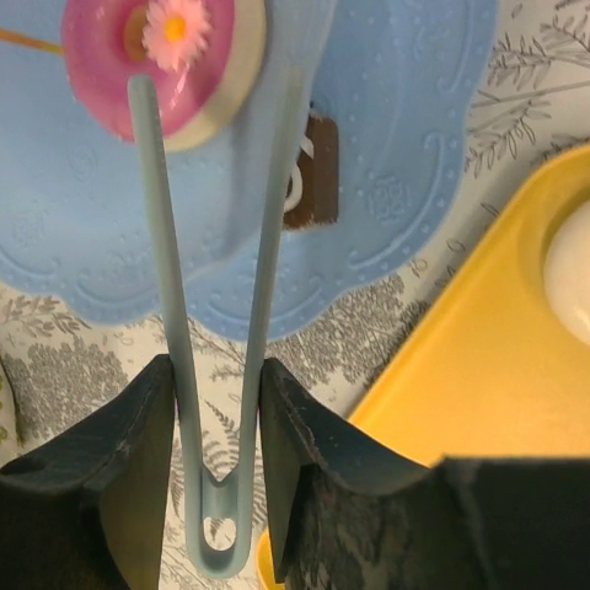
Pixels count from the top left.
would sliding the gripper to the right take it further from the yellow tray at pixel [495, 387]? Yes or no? No.
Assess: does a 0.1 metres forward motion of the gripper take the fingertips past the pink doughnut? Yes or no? Yes.
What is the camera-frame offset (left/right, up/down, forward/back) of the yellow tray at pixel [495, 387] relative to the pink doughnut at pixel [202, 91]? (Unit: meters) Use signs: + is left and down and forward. [-0.135, +0.102, +0.094]
